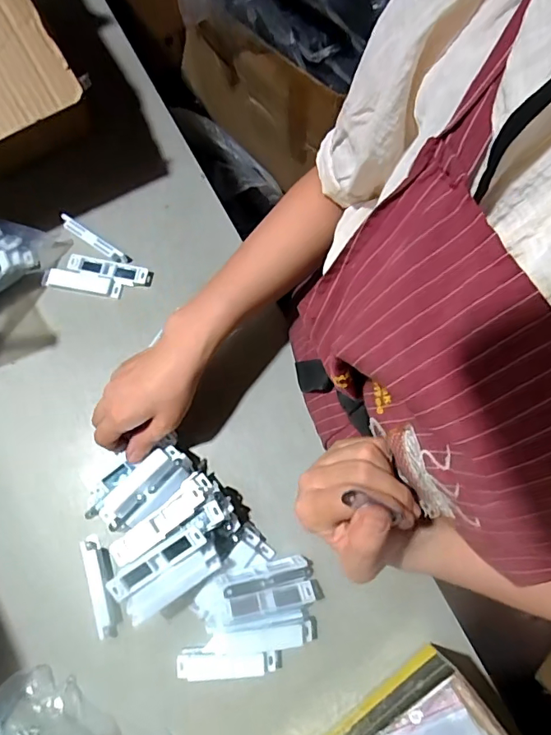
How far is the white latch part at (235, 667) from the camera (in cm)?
46.9
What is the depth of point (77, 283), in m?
0.569
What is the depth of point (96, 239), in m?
0.572
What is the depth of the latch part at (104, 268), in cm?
57.8
